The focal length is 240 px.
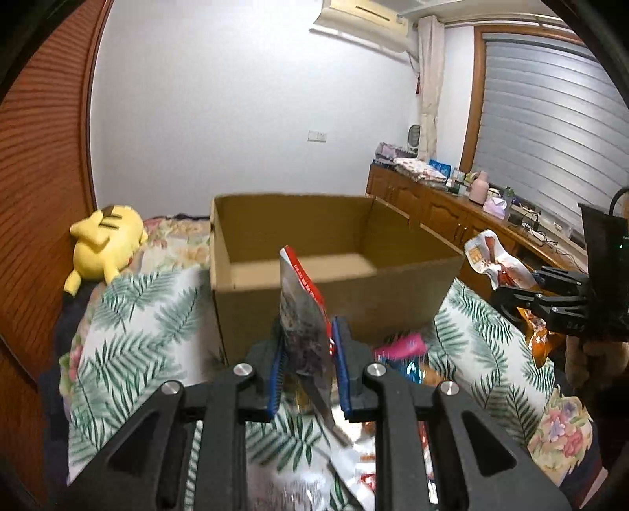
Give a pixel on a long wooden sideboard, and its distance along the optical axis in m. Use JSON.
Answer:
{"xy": [440, 212], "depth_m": 1.510}

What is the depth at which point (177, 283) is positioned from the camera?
343 millimetres

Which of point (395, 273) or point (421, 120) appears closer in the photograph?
point (395, 273)

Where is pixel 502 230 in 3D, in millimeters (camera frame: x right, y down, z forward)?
(1086, -177, 1058)

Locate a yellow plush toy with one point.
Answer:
(103, 243)

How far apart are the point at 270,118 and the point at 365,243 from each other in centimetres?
165.8

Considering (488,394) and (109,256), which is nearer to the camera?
(488,394)

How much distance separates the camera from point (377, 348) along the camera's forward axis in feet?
0.91

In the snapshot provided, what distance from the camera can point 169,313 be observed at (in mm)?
286

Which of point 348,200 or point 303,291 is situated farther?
point 348,200

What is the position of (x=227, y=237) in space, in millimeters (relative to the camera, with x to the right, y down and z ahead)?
(-142, -39, 385)

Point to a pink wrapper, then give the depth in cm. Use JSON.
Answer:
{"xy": [404, 346], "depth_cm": 26.4}

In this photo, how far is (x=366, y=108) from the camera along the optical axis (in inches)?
73.08

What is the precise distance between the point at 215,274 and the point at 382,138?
2.38 meters

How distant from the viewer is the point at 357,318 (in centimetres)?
24.5

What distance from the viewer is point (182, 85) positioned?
1230 mm

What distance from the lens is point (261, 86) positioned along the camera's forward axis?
4.836 ft

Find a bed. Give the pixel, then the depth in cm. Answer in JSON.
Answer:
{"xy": [129, 338], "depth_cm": 23.2}

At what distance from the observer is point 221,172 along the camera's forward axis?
1.74 meters

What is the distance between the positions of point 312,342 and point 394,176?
2080 mm

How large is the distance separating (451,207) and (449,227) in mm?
140

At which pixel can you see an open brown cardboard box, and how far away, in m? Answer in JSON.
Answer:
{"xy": [314, 251], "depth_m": 0.463}
